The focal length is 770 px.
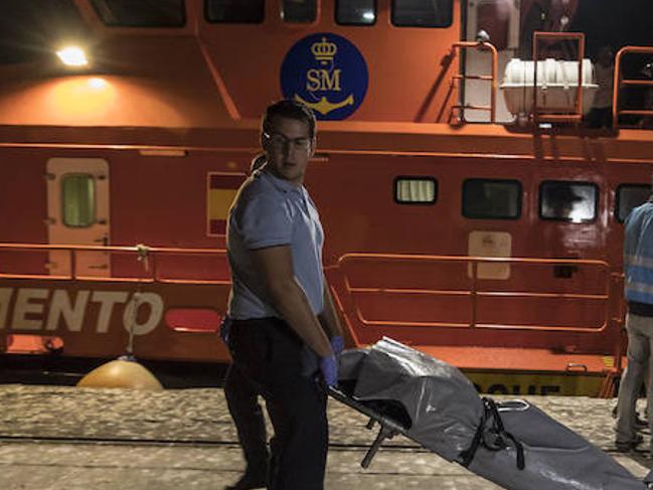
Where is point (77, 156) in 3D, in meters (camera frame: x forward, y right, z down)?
(7.52, -2.35, -0.82)

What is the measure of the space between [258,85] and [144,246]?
83.0 inches

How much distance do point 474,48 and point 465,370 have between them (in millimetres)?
3342

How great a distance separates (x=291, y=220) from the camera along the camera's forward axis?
251cm

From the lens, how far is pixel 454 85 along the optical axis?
7913 mm

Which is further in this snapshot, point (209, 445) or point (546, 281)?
point (546, 281)

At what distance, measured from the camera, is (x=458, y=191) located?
724cm

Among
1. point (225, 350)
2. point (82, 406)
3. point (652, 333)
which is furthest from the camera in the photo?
point (225, 350)

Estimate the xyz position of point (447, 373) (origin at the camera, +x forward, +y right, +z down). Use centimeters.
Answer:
(251, 40, 43)

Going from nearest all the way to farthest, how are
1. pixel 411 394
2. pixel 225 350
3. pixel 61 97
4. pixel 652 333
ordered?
pixel 411 394
pixel 652 333
pixel 225 350
pixel 61 97

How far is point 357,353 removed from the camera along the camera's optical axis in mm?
2569

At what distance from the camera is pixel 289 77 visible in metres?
8.05

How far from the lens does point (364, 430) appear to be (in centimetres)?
462

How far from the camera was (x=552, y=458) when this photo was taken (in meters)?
2.53

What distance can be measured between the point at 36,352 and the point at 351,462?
3957mm

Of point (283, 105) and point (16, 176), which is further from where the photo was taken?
point (16, 176)

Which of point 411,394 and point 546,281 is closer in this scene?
point 411,394

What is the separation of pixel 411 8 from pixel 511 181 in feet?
7.00

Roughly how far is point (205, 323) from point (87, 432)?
2149 millimetres

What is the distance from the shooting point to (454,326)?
634 centimetres

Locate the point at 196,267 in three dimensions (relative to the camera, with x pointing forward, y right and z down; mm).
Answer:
(7458, -1241, 226)

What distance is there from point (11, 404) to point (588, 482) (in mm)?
4066

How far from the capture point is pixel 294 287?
95.6 inches
